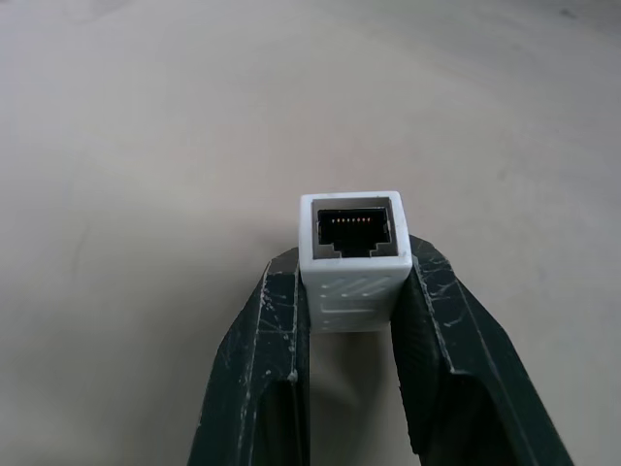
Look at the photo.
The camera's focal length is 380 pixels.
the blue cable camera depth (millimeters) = can't see any blue cable
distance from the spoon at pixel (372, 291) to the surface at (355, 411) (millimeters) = no spoon in view
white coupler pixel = (351, 254)
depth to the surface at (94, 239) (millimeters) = 116
